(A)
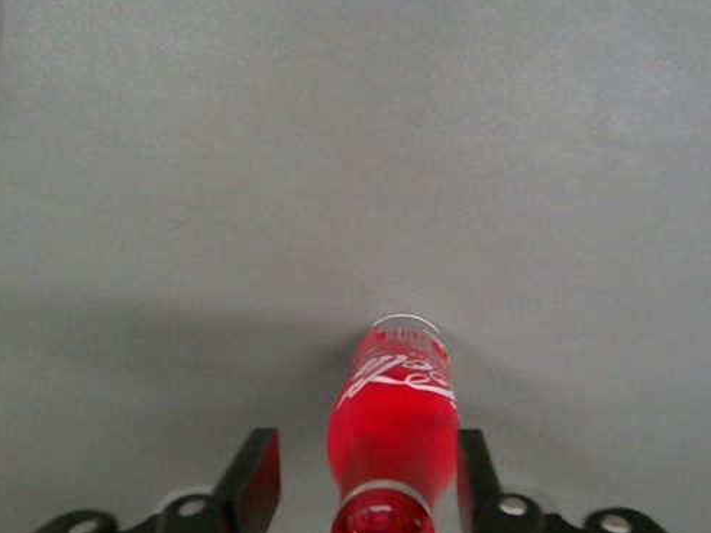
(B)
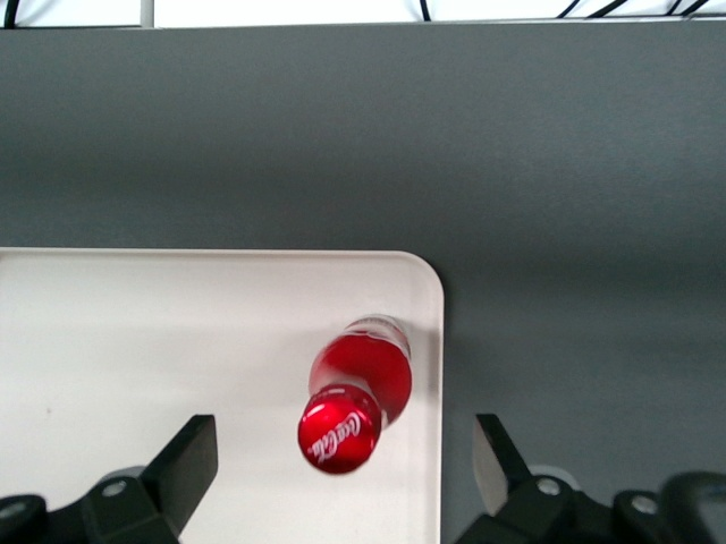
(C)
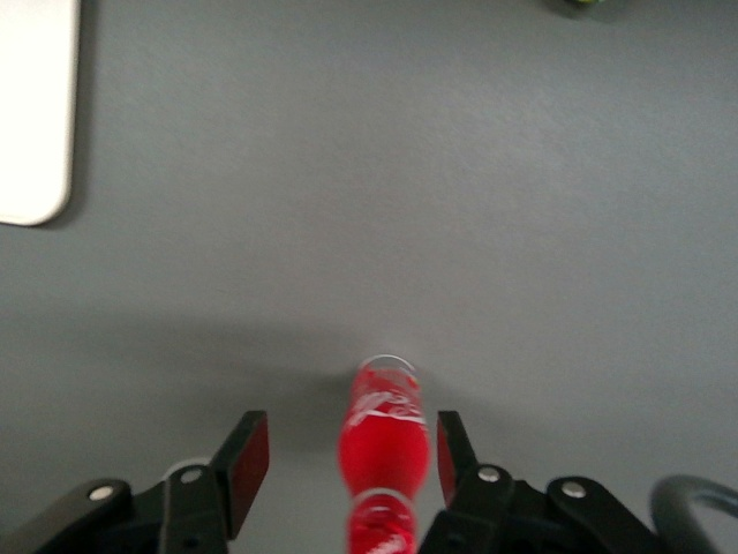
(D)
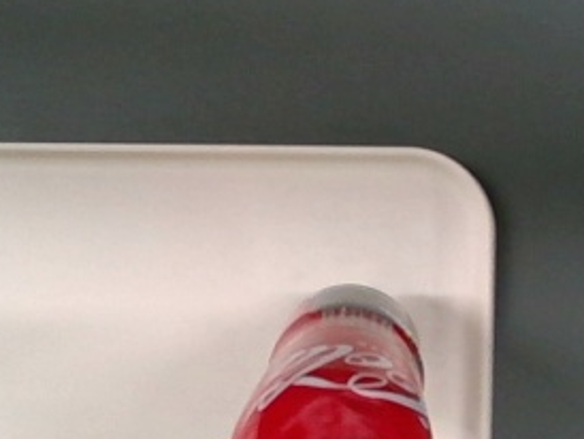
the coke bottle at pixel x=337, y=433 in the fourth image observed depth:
15.5 cm
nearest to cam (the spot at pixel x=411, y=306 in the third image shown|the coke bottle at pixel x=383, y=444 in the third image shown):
the coke bottle at pixel x=383, y=444 in the third image shown
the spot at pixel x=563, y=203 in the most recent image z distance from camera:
33.9 cm
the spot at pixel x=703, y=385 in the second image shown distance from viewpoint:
31.9 cm
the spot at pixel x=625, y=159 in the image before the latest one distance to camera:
33.5 cm
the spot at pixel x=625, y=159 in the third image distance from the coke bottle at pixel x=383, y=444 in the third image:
28.0 cm
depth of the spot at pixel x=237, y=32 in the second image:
34.1 cm
